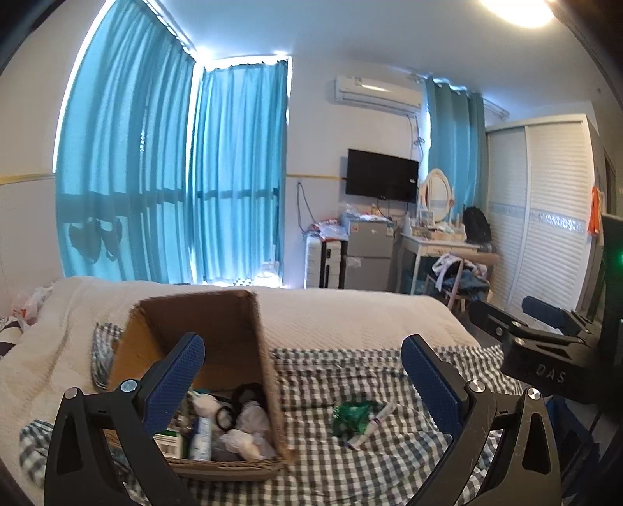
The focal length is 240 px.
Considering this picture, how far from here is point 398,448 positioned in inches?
11.17

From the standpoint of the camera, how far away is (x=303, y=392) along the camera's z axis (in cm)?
38.9

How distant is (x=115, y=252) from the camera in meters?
0.988

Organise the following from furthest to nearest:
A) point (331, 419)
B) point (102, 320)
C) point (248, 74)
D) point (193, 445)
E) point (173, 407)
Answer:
point (248, 74), point (102, 320), point (331, 419), point (193, 445), point (173, 407)

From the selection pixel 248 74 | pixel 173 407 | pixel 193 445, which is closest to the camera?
pixel 173 407

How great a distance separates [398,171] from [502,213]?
125.9 cm

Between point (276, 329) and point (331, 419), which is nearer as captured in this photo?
point (331, 419)

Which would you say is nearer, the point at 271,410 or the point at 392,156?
the point at 271,410

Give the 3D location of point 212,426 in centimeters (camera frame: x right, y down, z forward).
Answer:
(-11.8, 20.9, 24.8)

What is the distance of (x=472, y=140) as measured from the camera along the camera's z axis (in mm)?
1865

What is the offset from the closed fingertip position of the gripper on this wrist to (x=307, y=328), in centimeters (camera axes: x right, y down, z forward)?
(1.0, 10.0, 38.4)

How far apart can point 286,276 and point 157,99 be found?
6.339 feet

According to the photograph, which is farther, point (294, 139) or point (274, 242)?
point (274, 242)

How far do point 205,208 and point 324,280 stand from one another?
131.4 cm

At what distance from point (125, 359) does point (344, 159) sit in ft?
7.097

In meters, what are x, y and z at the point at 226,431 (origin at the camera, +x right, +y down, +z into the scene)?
(-0.103, 0.222, 0.257)

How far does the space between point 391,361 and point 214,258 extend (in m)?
2.171

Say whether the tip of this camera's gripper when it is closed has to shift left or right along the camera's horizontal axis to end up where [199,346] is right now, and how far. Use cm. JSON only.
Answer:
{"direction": "left", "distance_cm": 5.0}

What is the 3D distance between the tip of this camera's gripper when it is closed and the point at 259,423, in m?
0.202

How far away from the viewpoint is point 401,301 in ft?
2.128

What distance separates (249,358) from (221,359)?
0.055m

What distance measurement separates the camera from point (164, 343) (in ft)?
1.318

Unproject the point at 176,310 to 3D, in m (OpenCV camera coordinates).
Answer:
(-0.218, 0.075, 0.369)

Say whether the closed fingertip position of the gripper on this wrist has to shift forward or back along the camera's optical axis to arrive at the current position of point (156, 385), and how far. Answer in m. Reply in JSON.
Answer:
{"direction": "back", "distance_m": 0.063}

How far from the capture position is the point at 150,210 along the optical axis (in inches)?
53.91

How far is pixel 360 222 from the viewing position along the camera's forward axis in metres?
1.814

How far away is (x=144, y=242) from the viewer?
4.300ft
